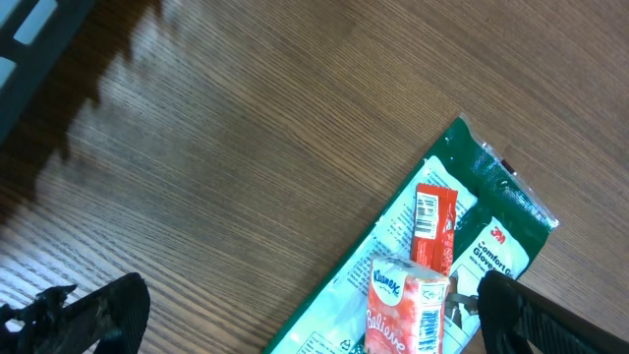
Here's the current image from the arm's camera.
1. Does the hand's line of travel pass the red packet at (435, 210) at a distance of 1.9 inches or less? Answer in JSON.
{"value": false}
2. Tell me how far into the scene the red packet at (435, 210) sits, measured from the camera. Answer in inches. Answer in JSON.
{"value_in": 9.2}
